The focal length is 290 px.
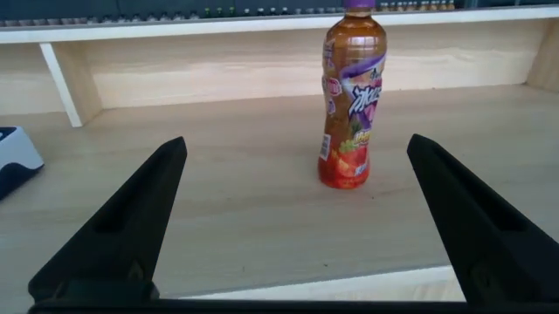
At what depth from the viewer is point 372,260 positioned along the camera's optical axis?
0.272 meters

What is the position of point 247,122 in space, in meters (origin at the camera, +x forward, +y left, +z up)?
(0.553, 0.065, 0.070)

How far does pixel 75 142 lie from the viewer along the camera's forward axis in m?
0.504

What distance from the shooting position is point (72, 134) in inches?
21.01

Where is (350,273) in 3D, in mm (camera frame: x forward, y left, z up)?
(261, -63, -104)

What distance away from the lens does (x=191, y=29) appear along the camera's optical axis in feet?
1.660

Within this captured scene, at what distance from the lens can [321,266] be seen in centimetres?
26.8

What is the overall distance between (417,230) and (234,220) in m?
0.196

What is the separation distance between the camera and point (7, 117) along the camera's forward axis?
621 millimetres

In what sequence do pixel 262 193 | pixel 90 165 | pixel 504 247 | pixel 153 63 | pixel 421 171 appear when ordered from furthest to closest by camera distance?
pixel 153 63 → pixel 90 165 → pixel 262 193 → pixel 421 171 → pixel 504 247

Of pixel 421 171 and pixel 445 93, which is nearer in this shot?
pixel 421 171

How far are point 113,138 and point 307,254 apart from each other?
1.390 feet

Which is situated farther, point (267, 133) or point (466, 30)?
point (466, 30)

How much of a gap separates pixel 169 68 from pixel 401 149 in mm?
502

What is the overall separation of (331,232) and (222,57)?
47.3cm

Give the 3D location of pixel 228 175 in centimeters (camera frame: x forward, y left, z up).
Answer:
(39.8, 7.3, -2.3)

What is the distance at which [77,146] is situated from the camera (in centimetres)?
49.4

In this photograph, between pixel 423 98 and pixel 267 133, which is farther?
pixel 423 98

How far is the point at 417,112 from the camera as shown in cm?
57.9

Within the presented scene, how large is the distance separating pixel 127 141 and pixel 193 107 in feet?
0.573

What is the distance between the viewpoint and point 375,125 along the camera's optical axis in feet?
1.735

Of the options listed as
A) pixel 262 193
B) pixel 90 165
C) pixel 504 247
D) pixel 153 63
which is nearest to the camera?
pixel 504 247

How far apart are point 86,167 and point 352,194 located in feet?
1.289
